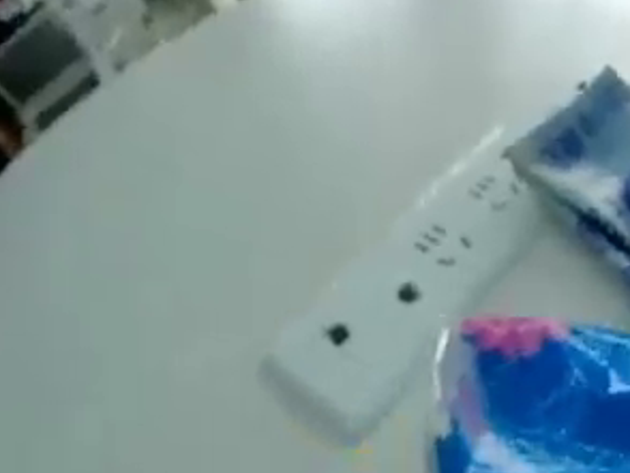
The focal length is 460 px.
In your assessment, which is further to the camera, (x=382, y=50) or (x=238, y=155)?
(x=382, y=50)

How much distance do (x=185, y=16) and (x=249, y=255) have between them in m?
4.188

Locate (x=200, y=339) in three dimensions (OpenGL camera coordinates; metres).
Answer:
(-0.056, -0.047, -0.210)

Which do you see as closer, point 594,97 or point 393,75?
point 594,97

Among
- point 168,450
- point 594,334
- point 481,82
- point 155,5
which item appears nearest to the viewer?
point 594,334

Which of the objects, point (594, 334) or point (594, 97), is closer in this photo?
point (594, 334)

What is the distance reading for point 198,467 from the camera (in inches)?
6.50

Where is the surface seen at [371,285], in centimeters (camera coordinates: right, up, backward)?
(2.5, -2.1, -19.7)

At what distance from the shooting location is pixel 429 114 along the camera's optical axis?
0.908ft

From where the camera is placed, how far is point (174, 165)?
331mm

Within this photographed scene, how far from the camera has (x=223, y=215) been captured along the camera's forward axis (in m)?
0.268

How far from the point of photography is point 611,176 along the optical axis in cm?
18.2

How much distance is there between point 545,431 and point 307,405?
3.61 inches

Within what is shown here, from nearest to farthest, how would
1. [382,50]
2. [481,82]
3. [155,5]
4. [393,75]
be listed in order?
[481,82], [393,75], [382,50], [155,5]

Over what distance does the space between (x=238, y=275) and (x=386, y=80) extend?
0.186 m

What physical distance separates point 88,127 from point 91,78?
57.70 inches

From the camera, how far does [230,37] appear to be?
520 mm

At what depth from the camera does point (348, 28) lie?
0.423m

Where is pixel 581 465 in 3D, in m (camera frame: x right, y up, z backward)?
(0.071, -0.062, -0.096)

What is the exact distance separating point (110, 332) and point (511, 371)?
8.21 inches

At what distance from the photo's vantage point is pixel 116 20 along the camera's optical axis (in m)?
2.065

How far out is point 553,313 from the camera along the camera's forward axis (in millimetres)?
159

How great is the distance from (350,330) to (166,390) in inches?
3.62
